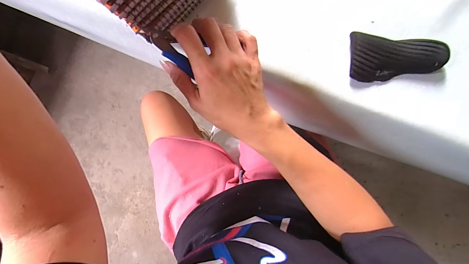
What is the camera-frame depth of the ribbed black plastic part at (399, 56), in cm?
28.7
